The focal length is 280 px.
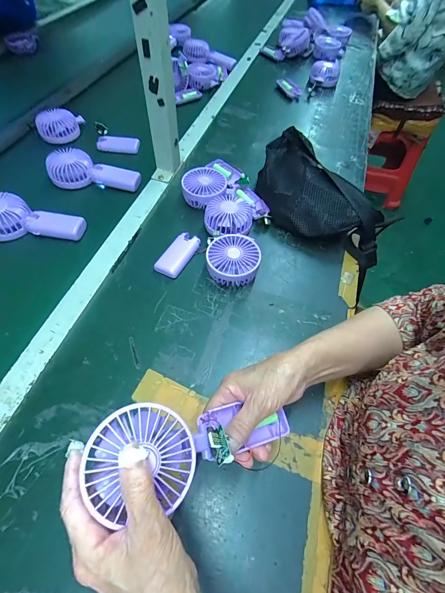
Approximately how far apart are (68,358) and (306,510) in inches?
13.94

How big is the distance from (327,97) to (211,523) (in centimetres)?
108.3

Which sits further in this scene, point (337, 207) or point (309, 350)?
point (337, 207)

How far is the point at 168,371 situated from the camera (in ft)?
1.291

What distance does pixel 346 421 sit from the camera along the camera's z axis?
35.0cm

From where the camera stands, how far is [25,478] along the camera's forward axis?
0.322 m

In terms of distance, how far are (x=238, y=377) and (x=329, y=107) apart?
0.889m

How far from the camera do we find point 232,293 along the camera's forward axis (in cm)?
46.6

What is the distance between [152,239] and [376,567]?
0.512 meters

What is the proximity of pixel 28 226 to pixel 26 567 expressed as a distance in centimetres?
47.4

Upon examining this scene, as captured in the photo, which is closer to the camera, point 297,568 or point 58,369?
point 297,568

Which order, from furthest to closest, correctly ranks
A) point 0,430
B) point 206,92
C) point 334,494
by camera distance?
1. point 206,92
2. point 0,430
3. point 334,494

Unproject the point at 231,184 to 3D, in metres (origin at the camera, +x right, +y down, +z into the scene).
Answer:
(0.019, -0.236, 0.600)

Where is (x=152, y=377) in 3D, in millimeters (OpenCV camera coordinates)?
(-95, 111, 387)

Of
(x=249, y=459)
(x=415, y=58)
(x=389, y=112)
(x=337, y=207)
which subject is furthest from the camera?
(x=389, y=112)

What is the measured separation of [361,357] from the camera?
1.078 ft

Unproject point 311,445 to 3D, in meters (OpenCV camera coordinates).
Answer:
(0.109, 0.183, 0.349)

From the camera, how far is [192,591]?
0.613 feet

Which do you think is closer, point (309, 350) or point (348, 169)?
point (309, 350)

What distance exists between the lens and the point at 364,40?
1104 mm

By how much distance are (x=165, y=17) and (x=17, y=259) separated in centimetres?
47.7

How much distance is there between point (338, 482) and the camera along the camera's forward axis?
306 mm

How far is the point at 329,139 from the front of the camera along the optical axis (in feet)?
2.416
